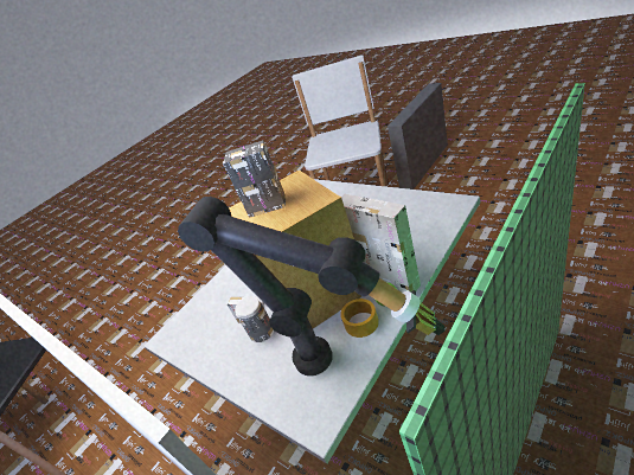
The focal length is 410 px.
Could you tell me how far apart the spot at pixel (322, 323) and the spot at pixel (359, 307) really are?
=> Around 0.116 m.
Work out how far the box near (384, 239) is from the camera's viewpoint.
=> I'd say 1.046 m.
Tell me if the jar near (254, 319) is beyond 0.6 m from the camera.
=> yep
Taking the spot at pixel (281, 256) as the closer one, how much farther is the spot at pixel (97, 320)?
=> My estimate is 1.733 m.
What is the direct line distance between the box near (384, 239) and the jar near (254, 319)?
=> The distance is about 0.410 m.
